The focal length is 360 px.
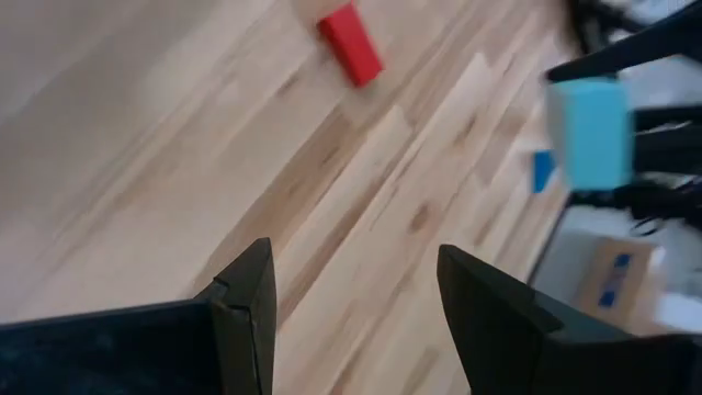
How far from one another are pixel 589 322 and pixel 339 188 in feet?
0.836

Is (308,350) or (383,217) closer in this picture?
(308,350)

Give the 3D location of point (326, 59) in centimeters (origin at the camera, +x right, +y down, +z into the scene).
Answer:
(-2.2, -11.4, 28.7)

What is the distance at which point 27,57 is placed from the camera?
0.184m

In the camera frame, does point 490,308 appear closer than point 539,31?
Yes

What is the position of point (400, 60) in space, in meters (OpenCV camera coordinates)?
(0.045, -0.132, 0.334)

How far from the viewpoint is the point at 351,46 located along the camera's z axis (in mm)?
284

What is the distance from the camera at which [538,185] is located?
1.663 ft

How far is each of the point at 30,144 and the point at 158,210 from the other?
0.235 ft

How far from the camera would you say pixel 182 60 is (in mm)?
226

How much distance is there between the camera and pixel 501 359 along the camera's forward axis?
70 mm

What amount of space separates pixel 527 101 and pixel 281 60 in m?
0.353

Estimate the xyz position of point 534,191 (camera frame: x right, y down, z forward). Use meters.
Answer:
(0.260, -0.013, 0.508)

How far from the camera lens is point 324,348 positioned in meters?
0.319

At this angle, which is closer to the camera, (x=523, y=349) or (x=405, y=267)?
(x=523, y=349)

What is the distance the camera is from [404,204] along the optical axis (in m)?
0.358

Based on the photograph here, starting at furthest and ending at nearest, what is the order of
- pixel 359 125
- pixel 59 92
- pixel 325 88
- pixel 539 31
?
pixel 539 31, pixel 359 125, pixel 325 88, pixel 59 92

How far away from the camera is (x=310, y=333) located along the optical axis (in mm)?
309

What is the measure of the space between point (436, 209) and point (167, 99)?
27.4cm

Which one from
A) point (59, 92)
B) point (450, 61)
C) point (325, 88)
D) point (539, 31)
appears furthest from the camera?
point (539, 31)

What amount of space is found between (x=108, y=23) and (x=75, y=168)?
0.279 feet

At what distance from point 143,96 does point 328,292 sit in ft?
0.675

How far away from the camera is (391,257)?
1.166ft
